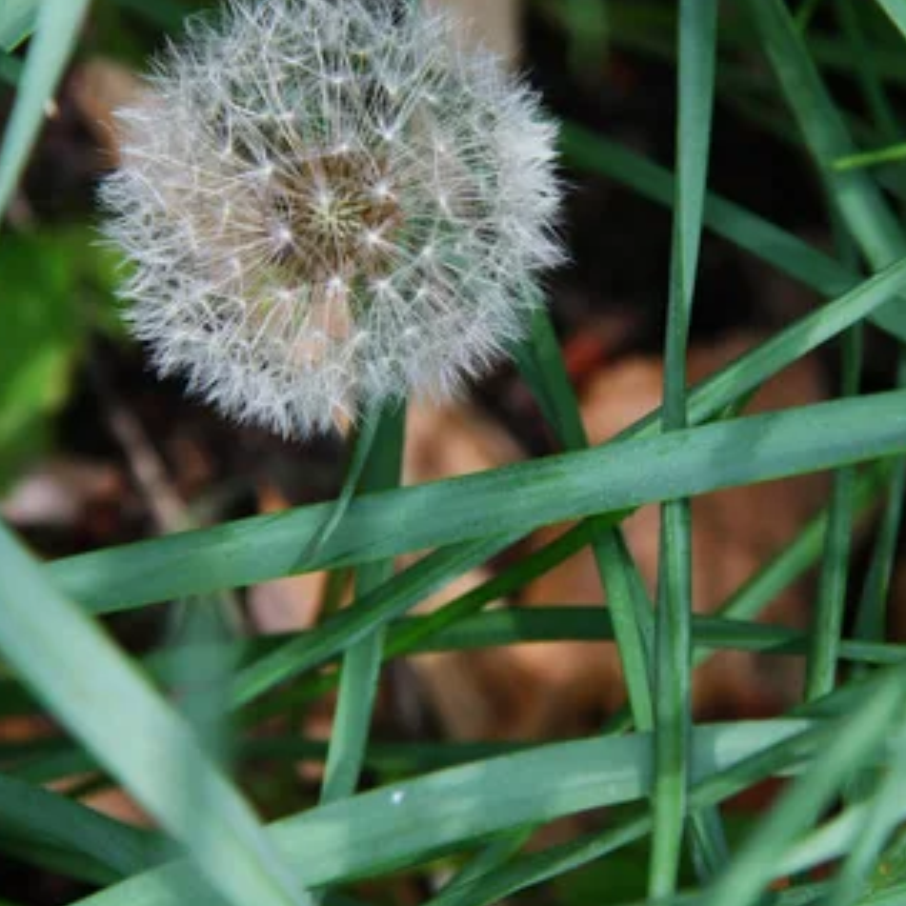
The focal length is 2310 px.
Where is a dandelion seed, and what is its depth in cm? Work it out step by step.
Location: (330, 207)
Endpoints: (124, 298), (541, 115)
Apparent span = √((541 − 124)² + (298 − 115)²) = 455 px
Physical span ≈ 4.3 cm
Distance from the camera = focal length × physical span ÷ apparent span = 2310 × 4.3 ÷ 455 = 21.8 cm
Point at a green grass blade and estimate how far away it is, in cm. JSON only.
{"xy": [675, 390], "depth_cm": 19.0}
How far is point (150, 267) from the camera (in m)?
0.215
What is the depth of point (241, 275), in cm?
21.5
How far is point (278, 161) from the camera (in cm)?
21.8
